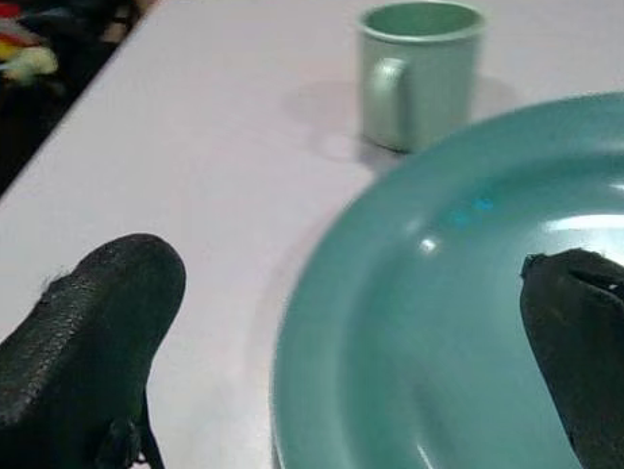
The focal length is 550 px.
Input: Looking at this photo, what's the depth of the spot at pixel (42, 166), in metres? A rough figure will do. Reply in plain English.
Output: The estimated depth of the spot at pixel (42, 166) from the camera is 0.40 metres.
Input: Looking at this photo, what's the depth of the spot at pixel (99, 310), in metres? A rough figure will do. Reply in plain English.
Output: The estimated depth of the spot at pixel (99, 310) from the camera is 0.07 metres.
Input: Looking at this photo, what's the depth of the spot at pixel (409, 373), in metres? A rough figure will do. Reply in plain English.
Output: The estimated depth of the spot at pixel (409, 373) from the camera is 0.21 metres.
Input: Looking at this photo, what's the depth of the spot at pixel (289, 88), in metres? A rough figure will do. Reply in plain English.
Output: The estimated depth of the spot at pixel (289, 88) from the camera is 0.46 metres.
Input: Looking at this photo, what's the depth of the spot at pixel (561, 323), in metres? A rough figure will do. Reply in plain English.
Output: The estimated depth of the spot at pixel (561, 323) from the camera is 0.09 metres.
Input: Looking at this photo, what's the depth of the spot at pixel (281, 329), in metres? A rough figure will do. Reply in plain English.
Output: The estimated depth of the spot at pixel (281, 329) from the camera is 0.20 metres.
